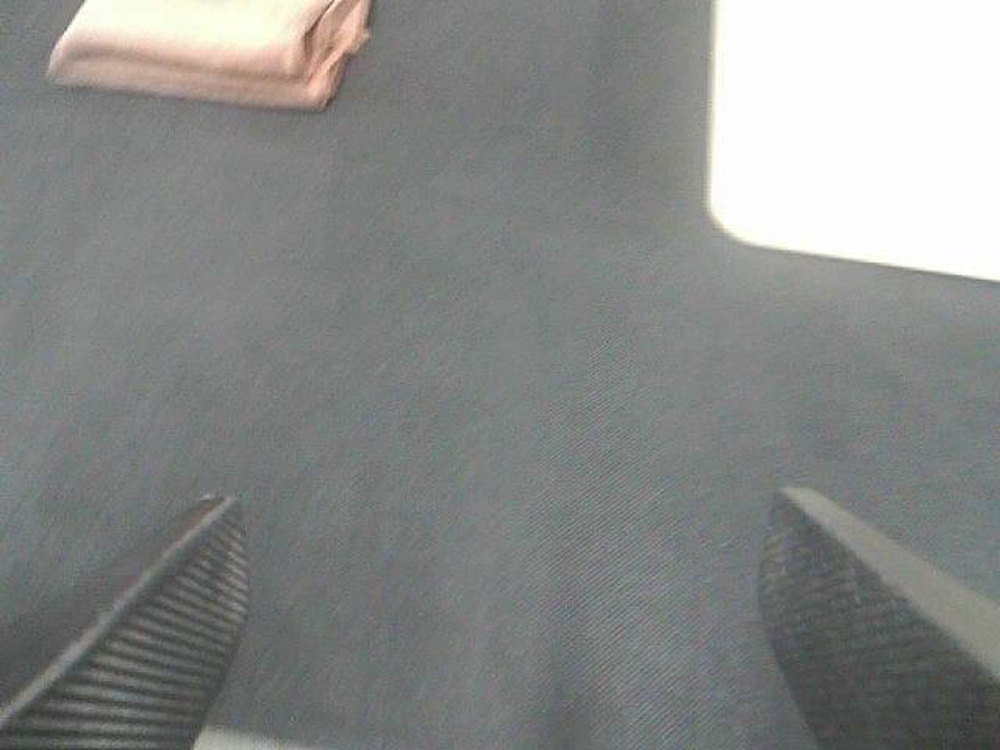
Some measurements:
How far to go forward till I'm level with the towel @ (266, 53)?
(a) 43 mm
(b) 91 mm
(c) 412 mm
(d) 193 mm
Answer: c
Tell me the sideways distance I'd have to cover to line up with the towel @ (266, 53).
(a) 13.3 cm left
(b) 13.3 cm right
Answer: a
